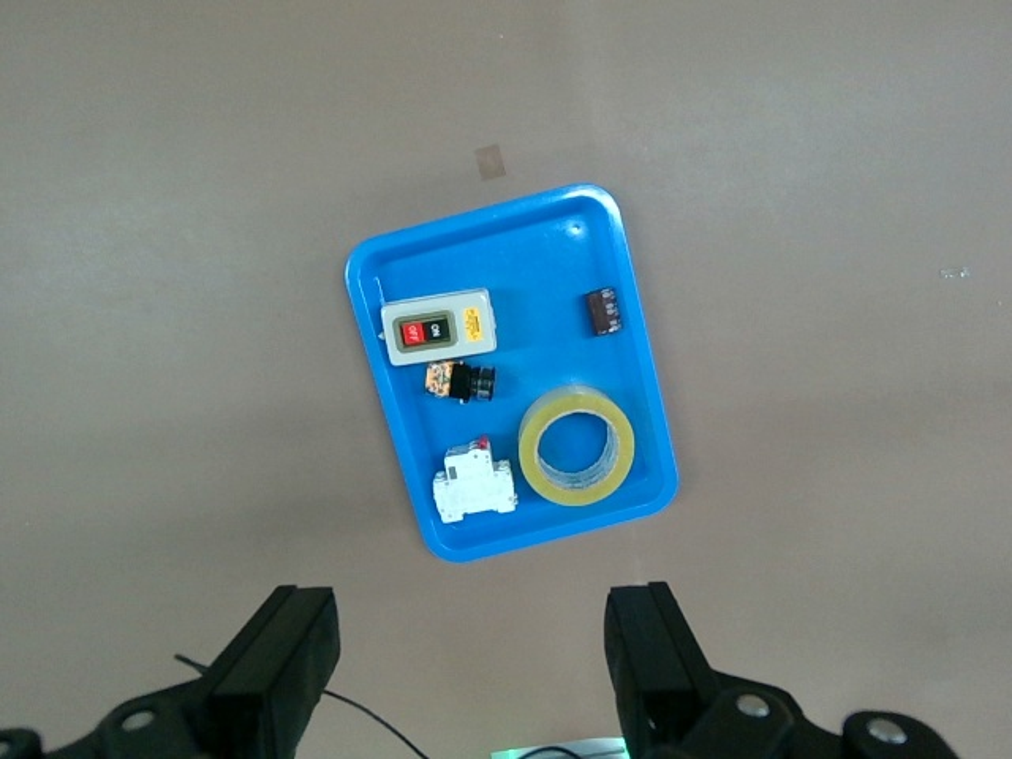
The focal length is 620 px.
est. distance the tape at <566, 489> to the blue tray at <543, 249> = 24 centimeters
width across the tape at <566, 489> = 11 centimeters
the blue tray at <543, 249> span across = 26 centimeters
